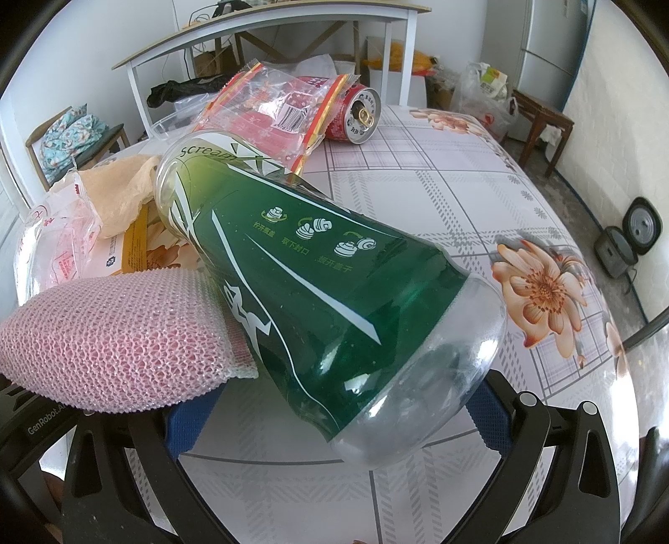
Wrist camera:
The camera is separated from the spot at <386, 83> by 1129 millimetres.
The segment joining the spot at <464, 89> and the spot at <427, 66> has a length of 287 millimetres.
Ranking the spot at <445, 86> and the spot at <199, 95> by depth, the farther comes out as the spot at <445, 86>.
